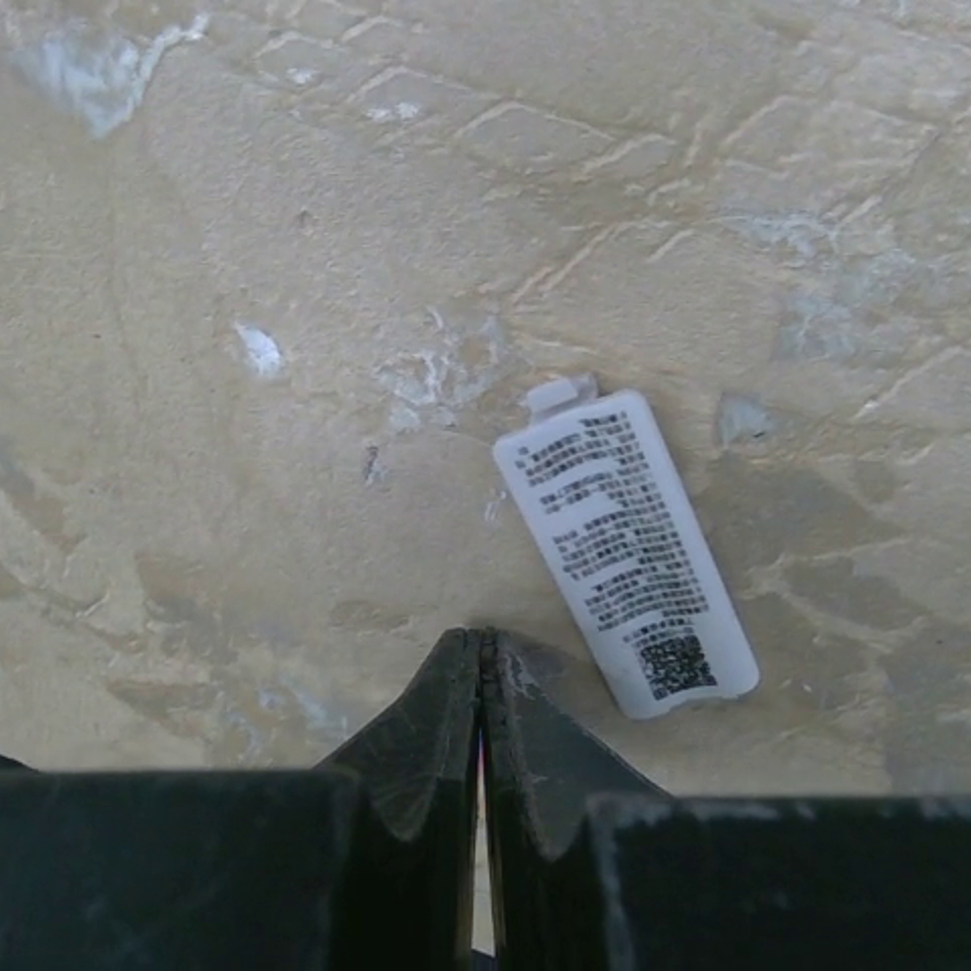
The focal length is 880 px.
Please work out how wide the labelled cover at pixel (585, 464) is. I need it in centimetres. Around 2.4 centimetres, I'd say.
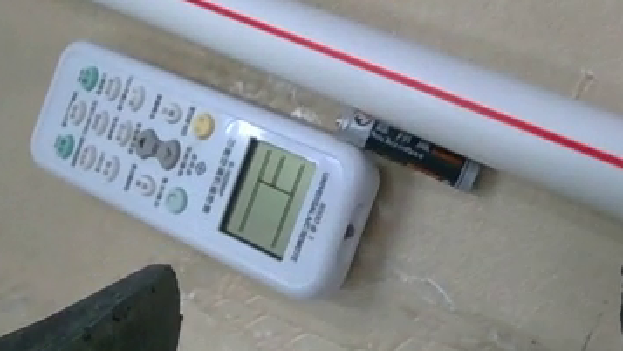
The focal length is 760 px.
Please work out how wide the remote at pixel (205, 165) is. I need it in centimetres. Around 4.8 centimetres, I'd say.
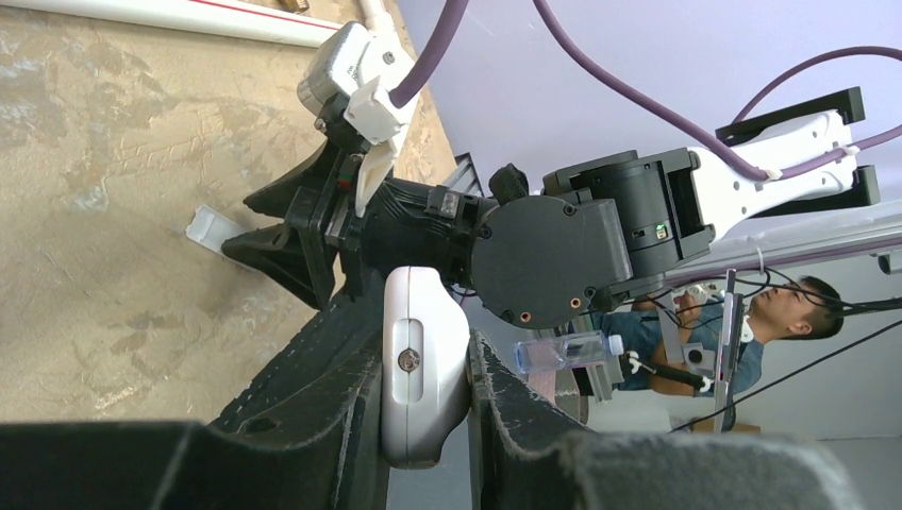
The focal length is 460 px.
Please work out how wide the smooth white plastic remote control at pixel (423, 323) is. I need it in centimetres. Around 2.0 centimetres, I'd say.
